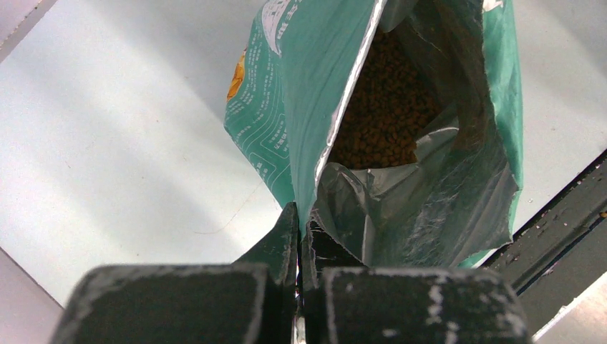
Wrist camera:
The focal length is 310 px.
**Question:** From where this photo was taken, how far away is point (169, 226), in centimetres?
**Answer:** 45.4 cm.

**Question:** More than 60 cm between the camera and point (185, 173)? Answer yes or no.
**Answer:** No.

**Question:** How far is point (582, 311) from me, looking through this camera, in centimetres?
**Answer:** 44.1 cm.

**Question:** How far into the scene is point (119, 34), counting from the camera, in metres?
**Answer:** 0.440 m.

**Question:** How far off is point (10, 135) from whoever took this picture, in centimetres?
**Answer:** 45.3 cm.

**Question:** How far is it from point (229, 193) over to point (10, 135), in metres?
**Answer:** 0.338 m.

